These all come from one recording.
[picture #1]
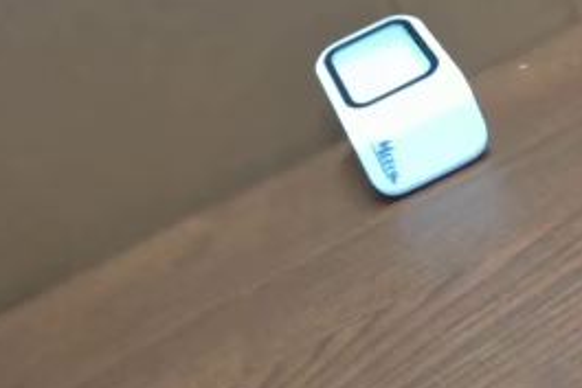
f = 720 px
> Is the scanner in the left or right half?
Right
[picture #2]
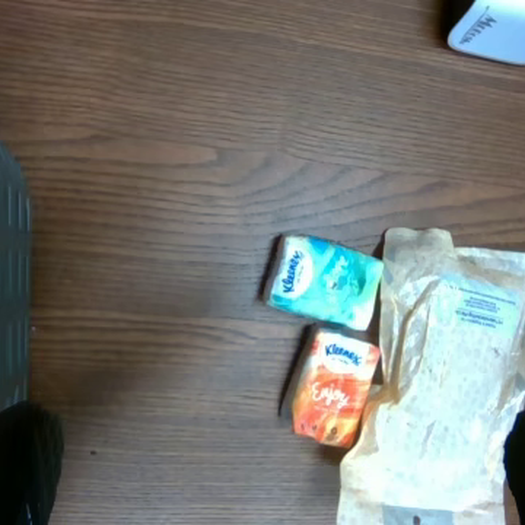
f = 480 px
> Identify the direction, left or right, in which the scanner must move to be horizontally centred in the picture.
Left
